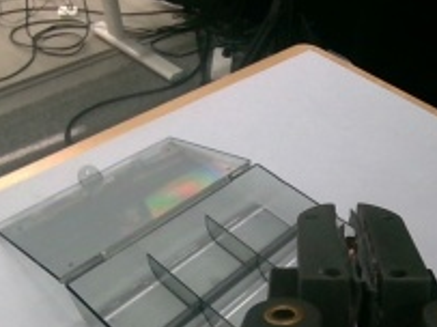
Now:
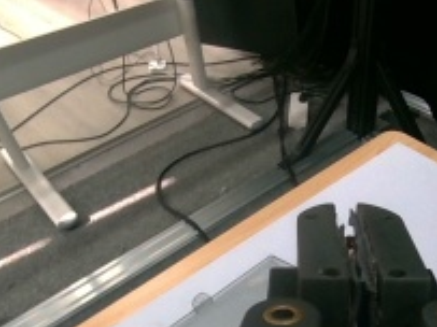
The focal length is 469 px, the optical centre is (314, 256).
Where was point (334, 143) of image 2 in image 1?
hidden
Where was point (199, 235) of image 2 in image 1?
hidden
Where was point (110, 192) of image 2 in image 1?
[11, 138]
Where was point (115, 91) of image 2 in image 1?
[18, 34]
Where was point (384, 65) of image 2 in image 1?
[307, 18]
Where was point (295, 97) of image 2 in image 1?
[219, 52]
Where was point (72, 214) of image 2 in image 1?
out of view
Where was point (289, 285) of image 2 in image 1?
on the gripper
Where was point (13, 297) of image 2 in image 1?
out of view
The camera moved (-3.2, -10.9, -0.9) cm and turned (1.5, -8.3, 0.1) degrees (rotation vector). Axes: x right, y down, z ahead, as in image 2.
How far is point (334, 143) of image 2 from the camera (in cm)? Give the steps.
Same point in image 1: hidden, so can't triangulate
Depth by eye ≈ 171.0 cm
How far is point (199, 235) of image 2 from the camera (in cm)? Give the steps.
Same point in image 1: hidden, so can't triangulate
Depth by eye ≈ 142.7 cm
